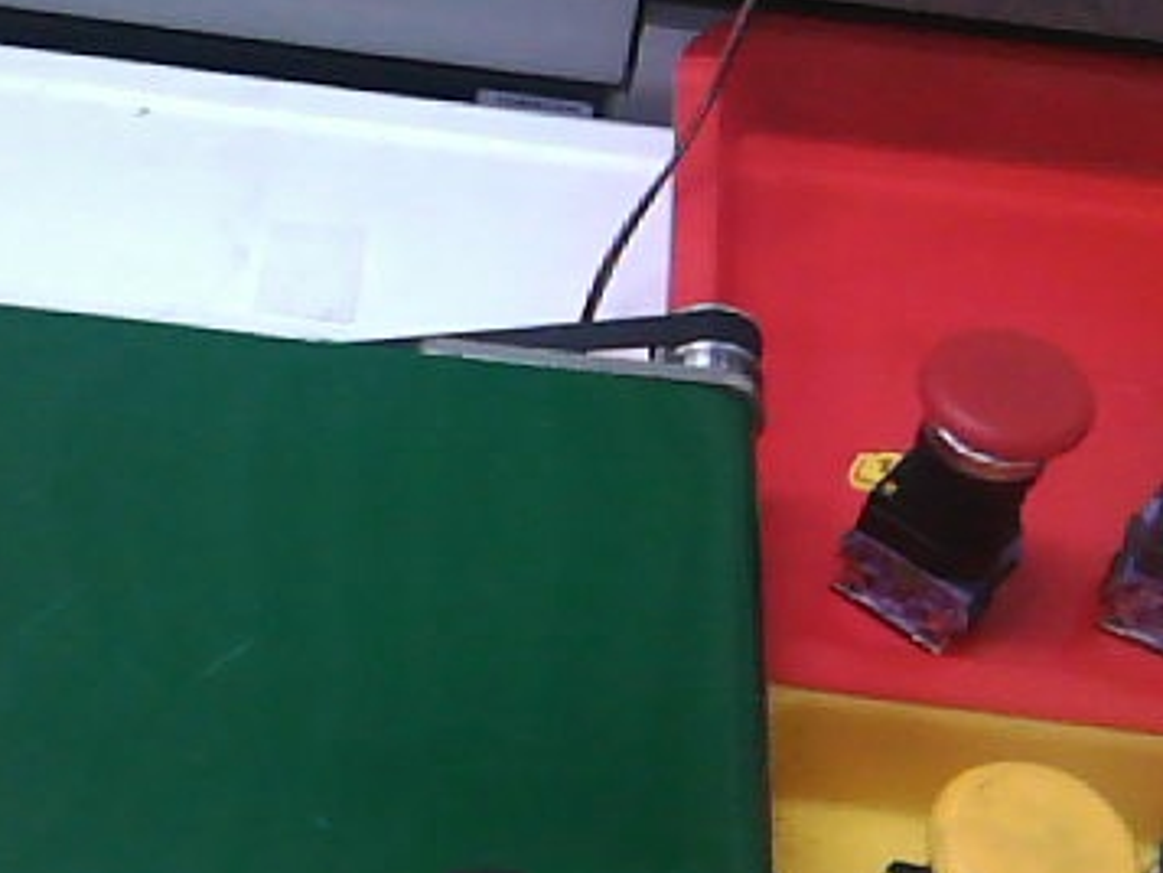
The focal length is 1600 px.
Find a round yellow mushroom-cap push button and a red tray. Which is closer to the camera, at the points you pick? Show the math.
Round yellow mushroom-cap push button: at (1034, 861), depth ≈ 28.7 cm
Red tray: at (897, 184), depth ≈ 51.8 cm
Depths: 28.7 < 51.8
Closer to the camera: round yellow mushroom-cap push button
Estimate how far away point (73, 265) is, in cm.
47.1
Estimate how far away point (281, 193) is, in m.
0.50
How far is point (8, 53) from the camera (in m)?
0.53
